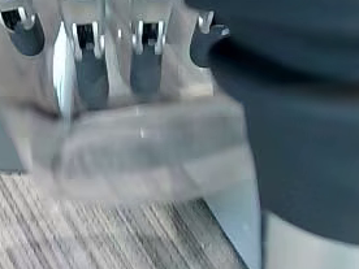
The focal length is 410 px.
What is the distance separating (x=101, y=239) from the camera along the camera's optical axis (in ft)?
2.003

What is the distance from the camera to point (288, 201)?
0.236ft

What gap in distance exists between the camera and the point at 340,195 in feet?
0.212

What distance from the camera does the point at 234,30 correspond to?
63 mm

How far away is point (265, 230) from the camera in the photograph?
94 millimetres

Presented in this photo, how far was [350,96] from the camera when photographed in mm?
55

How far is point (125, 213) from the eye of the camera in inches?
25.32

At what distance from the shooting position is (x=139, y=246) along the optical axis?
0.633 meters

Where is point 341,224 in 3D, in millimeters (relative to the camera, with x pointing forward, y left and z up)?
(68, -25, -14)

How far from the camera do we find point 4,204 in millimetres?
569

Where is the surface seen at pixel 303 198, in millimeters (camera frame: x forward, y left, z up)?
(69, -20, -10)

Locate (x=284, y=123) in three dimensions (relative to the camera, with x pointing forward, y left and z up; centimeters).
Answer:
(6.3, -1.5, 0.1)
